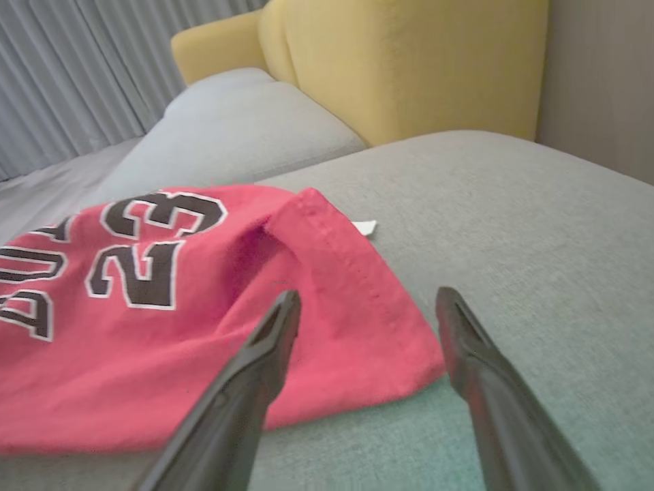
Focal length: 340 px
sensor-to-point at (388, 284) distance = 0.16 meters.
sensor-to-point at (501, 97) distance = 0.57 meters.
sensor-to-point at (9, 126) distance = 3.16 meters.
sensor-to-point at (161, 386) distance = 0.17 meters.
sensor-to-point at (133, 97) distance = 3.28 meters.
